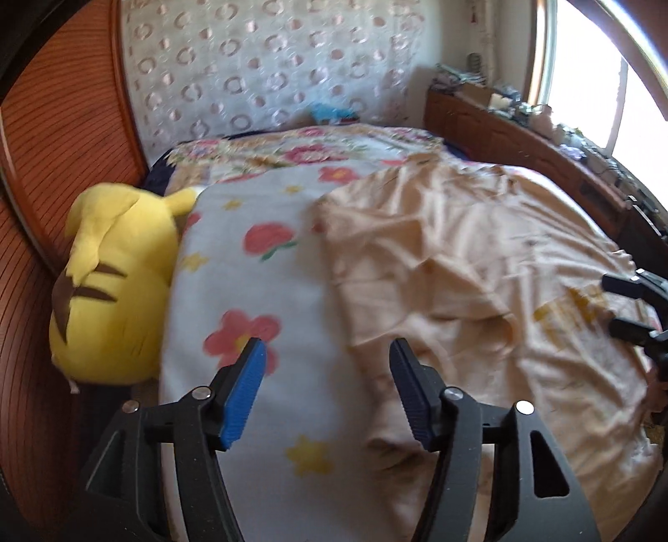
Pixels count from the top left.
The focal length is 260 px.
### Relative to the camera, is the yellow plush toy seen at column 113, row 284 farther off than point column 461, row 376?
yes

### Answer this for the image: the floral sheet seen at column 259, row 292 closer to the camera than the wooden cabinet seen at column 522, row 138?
yes

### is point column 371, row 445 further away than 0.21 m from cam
no

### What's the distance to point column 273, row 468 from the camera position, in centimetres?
10.7 cm

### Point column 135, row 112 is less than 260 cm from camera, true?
yes

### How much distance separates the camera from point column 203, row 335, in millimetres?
158 mm

